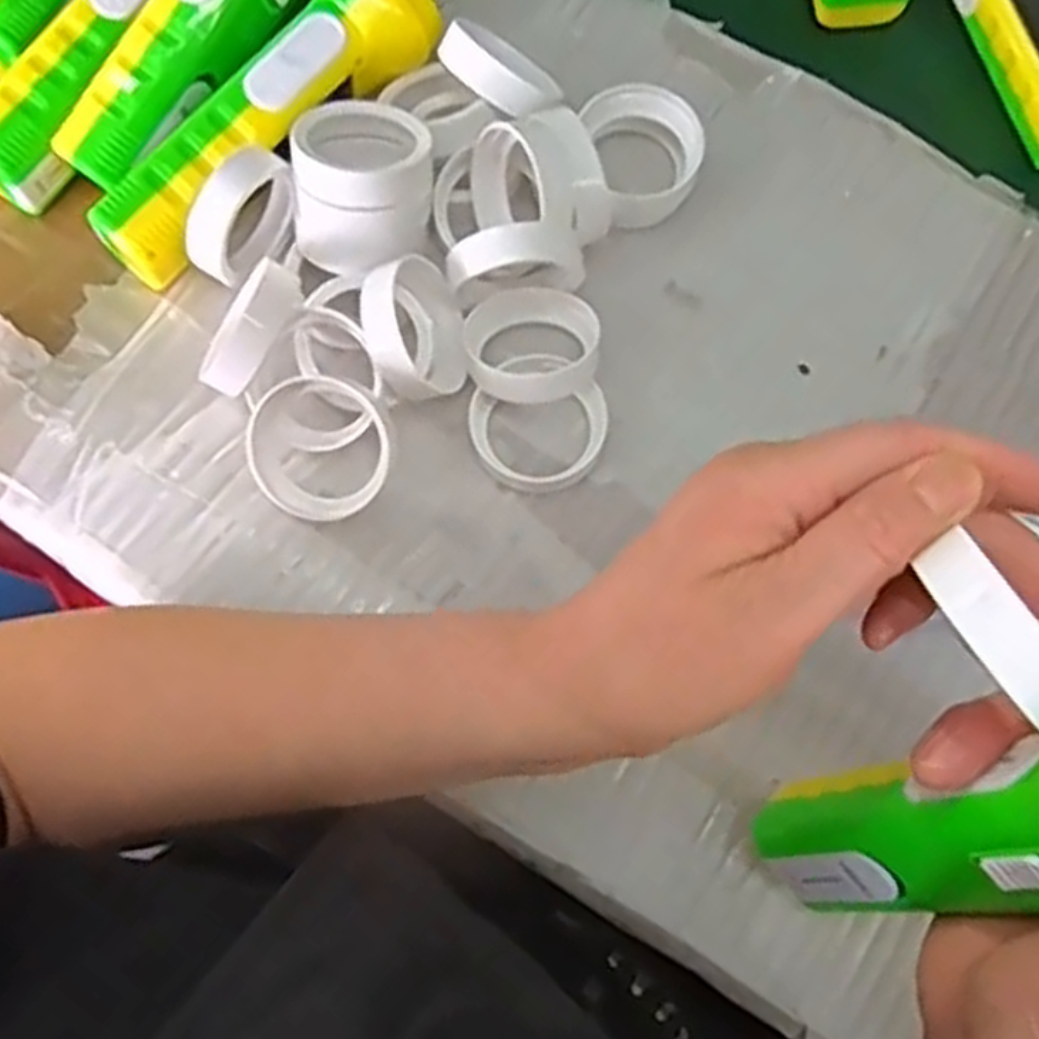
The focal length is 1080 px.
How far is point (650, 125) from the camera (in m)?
0.432
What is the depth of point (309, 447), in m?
0.406
